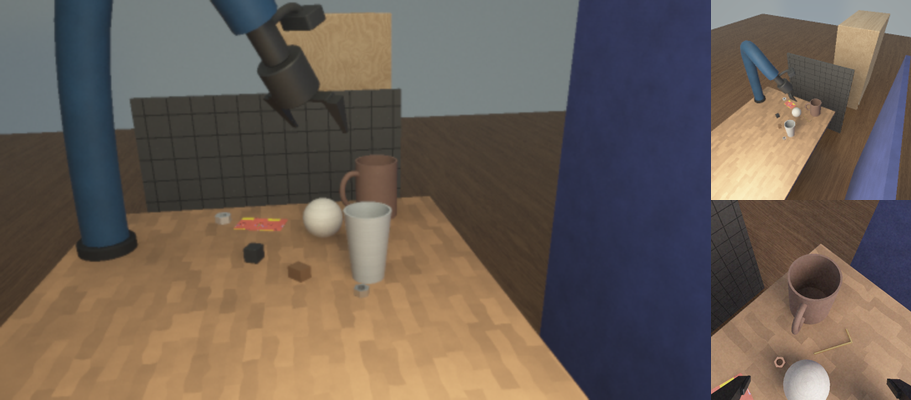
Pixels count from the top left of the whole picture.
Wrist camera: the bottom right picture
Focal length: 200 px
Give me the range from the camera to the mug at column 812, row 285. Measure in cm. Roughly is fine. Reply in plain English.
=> Along the camera's viewing axis, the mug at column 812, row 285 is 37cm out.
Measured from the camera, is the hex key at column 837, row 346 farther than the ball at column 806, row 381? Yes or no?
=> yes
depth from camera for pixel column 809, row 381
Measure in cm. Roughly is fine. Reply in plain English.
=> Relative to the camera, pixel column 809, row 381 sits at a depth of 25cm.
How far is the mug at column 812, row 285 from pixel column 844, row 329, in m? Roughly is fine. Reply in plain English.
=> The 3D distance between the mug at column 812, row 285 and pixel column 844, row 329 comes to 0.10m.
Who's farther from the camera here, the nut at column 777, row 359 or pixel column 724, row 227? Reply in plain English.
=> In this photo, of the nut at column 777, row 359 and pixel column 724, row 227, the more distant one is pixel column 724, row 227.
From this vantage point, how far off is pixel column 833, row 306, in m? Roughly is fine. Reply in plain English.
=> Pixel column 833, row 306 appears at a camera distance of 0.37m.
